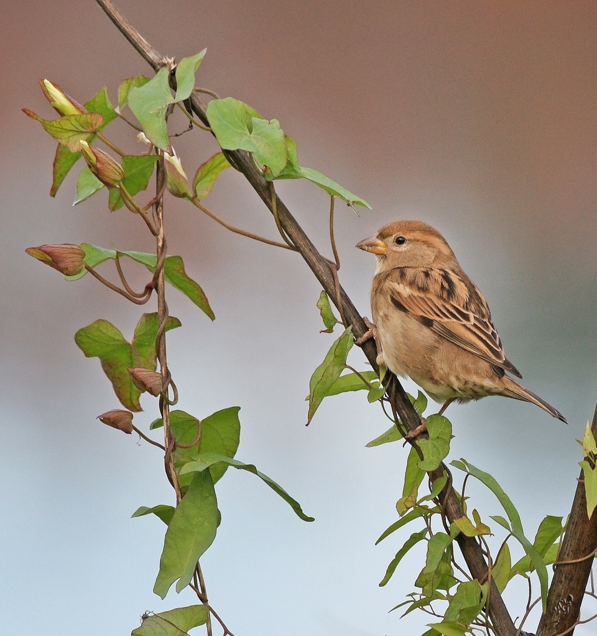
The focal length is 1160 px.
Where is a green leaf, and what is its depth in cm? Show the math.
Location: (512, 522)
Edges: (464, 460), (545, 606)
Span in the image = √((545 − 464)² + (606 − 460)²) = 167 px
True span ≈ 6.9 cm
Distance = focal length × true span / span in the image = 1160 × 6.9 / 167 = 47.9 cm
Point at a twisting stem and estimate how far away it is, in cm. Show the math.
Location: (161, 331)
Edges: (161, 155), (176, 499)
Span in the image = √((176 − 161)² + (499 − 155)²) = 344 px
True span ≈ 14.4 cm
Distance = focal length × true span / span in the image = 1160 × 14.4 / 344 = 48.6 cm
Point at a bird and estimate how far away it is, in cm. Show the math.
Location: (436, 320)
Edges: (379, 230), (562, 421)
Span in the image = √((562 − 379)² + (421 − 230)²) = 265 px
True span ≈ 15.7 cm
Distance = focal length × true span / span in the image = 1160 × 15.7 / 265 = 68.7 cm
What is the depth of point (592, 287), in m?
0.84
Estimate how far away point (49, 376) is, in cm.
85.9
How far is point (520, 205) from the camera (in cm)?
85.4
